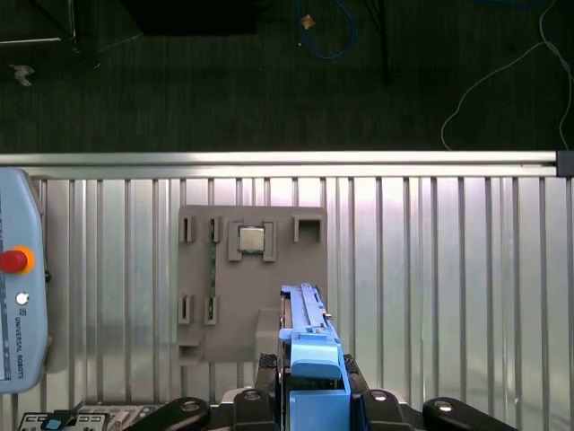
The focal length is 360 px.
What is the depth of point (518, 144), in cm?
134.5
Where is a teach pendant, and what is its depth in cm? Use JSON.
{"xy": [19, 287], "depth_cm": 45.4}
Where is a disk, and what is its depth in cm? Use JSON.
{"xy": [305, 346], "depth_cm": 12.7}
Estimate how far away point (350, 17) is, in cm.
133.2
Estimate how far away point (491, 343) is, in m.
0.504
